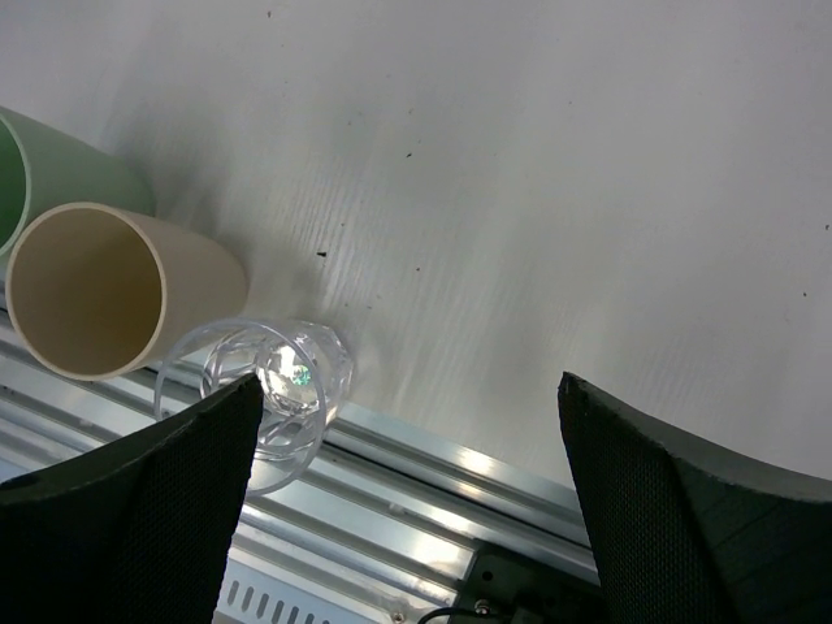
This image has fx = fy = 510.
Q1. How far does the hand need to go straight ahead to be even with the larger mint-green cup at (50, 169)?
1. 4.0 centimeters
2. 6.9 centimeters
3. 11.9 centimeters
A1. 3

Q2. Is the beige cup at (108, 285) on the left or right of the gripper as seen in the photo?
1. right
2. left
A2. 2

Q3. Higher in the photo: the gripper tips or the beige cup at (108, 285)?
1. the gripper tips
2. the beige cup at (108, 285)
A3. 2

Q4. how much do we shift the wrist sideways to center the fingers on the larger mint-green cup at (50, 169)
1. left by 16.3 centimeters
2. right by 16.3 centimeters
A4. 1

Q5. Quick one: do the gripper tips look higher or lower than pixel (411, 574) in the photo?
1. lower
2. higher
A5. 2

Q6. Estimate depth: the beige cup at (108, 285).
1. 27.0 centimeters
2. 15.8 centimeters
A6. 1

